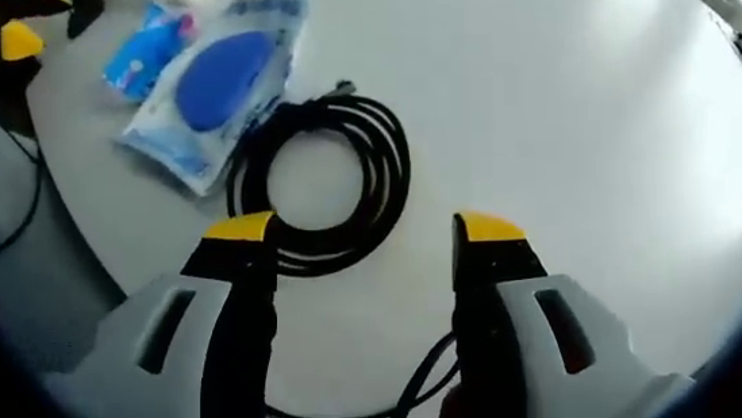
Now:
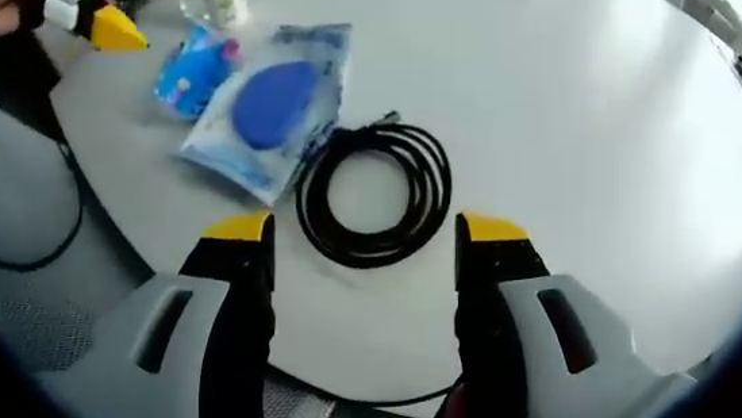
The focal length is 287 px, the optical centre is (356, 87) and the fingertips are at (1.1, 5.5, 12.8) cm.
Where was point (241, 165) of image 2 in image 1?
[178, 149]
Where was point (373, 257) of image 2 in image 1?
[324, 260]
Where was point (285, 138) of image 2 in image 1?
[227, 118]
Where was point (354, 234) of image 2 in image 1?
[301, 232]
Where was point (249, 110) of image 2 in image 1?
[192, 88]
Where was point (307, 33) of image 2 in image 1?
[262, 1]
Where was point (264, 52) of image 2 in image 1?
[215, 24]
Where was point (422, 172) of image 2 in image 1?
[378, 152]
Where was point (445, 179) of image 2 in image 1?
[403, 160]
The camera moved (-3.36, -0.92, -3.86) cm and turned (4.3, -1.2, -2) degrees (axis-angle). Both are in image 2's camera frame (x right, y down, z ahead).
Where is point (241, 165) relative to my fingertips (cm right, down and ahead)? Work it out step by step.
Match in image 1: (178, 149)
Lens distortion: too large to triangulate
Depth by eye ≈ 21.5 cm
Right of the camera ≈ -9.3 cm
Down from the camera ≈ 6.3 cm
Offset = (right, down, depth) - fingertips = (-9.3, 6.3, 21.5) - (1.1, 5.5, 12.8) = (-10.4, 0.8, 8.7) cm
Between the fingers? no
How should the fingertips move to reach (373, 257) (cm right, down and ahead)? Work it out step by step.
Match in image 1: (324, 260)
Lens distortion: too large to triangulate
Depth by eye ≈ 16.1 cm
Right of the camera ≈ 1.1 cm
Down from the camera ≈ 10.9 cm
Offset = (right, down, depth) - fingertips = (1.1, 10.9, 16.1) - (1.1, 5.5, 12.8) = (0.0, 5.4, 3.3) cm
Between the fingers? no
